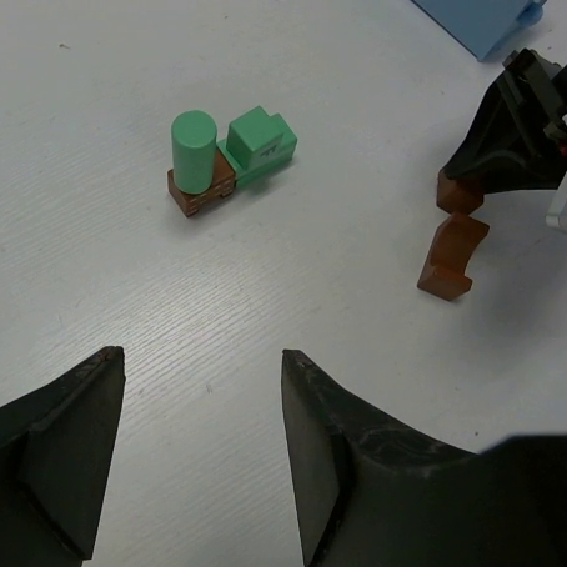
For an observer opposite the camera and looking at it, does the green cylinder located at (192, 128) appear to the left of the brown block located at (458, 236)? Return JSON.
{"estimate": "no"}
From the camera's viewpoint, would 'go left of the green cylinder located at (192, 128)' be a good hint for finding the brown block located at (458, 236)? Return JSON.
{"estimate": "no"}
